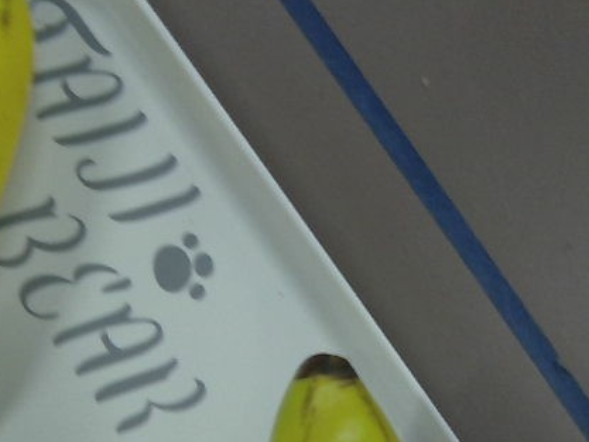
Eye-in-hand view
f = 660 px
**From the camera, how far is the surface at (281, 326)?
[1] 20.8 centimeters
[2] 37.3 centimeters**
1

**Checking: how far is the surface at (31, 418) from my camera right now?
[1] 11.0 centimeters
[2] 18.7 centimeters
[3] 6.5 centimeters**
2

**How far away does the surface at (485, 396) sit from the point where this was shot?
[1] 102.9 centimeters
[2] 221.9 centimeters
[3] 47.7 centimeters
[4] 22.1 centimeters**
4

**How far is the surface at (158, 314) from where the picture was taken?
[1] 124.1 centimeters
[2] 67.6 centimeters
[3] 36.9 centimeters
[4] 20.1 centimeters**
4

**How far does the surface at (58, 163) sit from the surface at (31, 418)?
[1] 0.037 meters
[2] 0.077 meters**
2

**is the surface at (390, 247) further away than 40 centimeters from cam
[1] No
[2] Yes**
1

